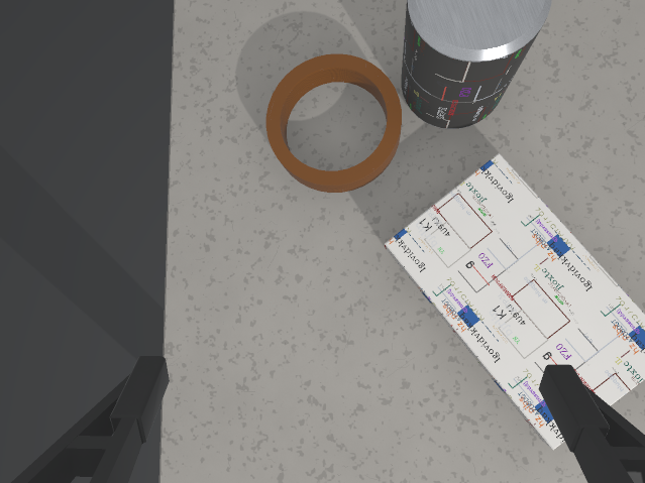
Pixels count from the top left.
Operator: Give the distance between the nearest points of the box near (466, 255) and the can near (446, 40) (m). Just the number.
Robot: 0.03
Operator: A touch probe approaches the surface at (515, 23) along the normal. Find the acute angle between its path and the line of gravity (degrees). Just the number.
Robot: 0
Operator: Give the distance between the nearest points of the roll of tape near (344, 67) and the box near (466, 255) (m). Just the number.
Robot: 0.04
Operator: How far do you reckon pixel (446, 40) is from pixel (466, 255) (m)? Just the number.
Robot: 0.14
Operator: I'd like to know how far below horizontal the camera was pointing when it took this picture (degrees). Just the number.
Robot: 80
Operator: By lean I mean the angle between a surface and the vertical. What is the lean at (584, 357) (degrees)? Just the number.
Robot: 90
